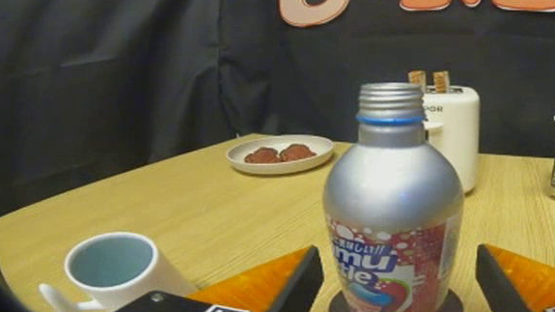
Is pixel (367, 302) at less than 4 in from the camera?
no
Is pixel (391, 0) at less than 50 in from the camera?
yes
Is pixel (159, 134) at less than 70 in from the camera?
yes
